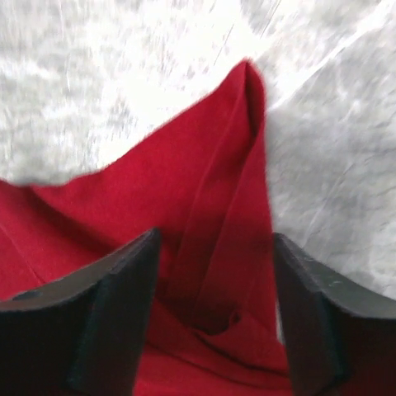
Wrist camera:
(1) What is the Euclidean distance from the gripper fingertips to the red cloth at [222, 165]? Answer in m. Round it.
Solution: About 0.03 m.
